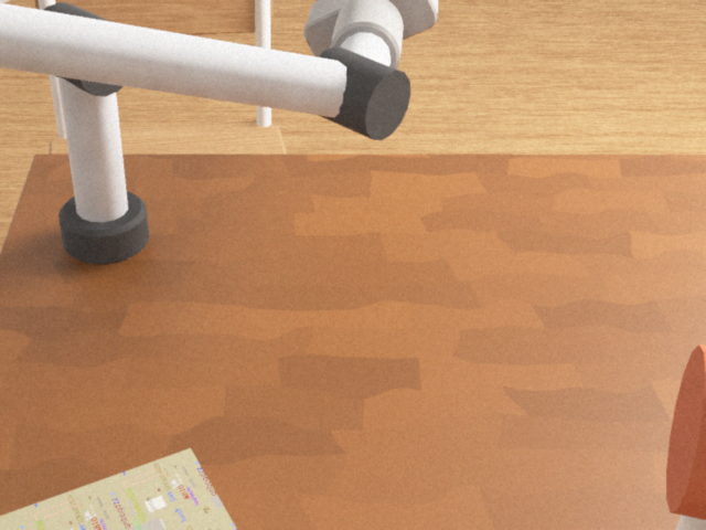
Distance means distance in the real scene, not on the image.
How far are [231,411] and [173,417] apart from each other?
4.0 centimetres

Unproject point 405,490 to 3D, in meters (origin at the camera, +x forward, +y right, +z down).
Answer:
(0.675, 0.034, 0.148)

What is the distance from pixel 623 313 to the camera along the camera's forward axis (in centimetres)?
83.5

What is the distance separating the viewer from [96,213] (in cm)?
84.2

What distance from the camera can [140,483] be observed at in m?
0.631

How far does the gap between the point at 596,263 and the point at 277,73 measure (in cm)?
33.3

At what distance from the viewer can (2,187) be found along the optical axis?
2652 mm

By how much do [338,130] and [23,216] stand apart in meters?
2.095

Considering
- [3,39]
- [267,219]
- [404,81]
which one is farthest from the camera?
[267,219]

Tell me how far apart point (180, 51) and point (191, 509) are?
31.0 centimetres

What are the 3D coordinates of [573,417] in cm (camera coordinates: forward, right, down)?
(73.6, 15.7, 10.9)

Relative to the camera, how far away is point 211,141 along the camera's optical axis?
6.458ft

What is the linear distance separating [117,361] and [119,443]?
0.084 meters

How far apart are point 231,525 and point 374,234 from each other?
0.363m

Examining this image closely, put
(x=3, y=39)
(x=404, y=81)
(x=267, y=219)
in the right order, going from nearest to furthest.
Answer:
(x=3, y=39), (x=404, y=81), (x=267, y=219)

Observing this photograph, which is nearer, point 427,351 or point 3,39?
point 3,39

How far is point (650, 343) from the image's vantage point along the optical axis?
31.70 inches

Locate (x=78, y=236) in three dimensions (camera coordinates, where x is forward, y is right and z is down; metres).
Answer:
(0.840, -0.224, -0.023)

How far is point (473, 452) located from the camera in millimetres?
705

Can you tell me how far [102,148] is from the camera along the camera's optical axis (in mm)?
808

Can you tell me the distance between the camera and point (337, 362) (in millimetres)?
773

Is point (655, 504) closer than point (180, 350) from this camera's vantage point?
Yes

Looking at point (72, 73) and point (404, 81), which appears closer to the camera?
point (72, 73)
